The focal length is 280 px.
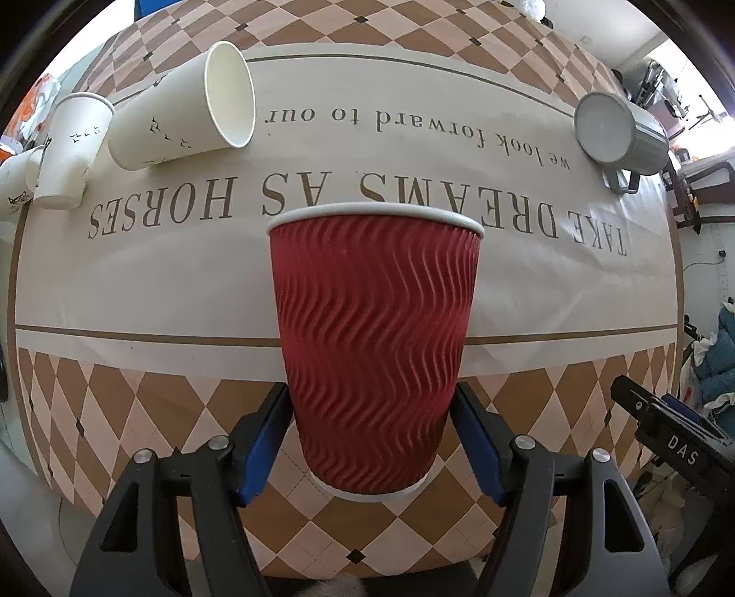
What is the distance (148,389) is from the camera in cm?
14.0

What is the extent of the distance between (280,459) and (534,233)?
22.9cm

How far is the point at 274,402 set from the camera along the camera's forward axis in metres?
0.10

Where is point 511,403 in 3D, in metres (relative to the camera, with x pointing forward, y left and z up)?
(0.169, -0.097, -0.063)

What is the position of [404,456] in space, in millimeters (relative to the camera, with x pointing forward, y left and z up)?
(92, -13, -52)

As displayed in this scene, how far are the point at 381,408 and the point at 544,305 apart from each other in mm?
154

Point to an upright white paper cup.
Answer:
(74, 152)

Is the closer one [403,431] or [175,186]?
[403,431]

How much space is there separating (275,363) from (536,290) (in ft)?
0.58

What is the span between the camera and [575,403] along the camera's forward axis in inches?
7.02

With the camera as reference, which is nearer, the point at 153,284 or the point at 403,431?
the point at 403,431

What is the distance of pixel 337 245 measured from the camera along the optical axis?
0.07m

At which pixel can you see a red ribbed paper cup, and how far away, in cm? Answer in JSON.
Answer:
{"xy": [375, 340], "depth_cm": 8.0}

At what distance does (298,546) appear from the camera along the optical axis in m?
0.15

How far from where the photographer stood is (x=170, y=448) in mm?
140

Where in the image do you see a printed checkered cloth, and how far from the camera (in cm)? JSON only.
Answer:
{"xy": [417, 524], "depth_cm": 16.0}

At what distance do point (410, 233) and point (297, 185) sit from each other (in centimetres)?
11.2

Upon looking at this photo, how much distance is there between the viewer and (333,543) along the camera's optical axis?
152 millimetres

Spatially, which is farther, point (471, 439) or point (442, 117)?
point (442, 117)

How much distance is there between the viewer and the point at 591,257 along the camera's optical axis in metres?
0.18
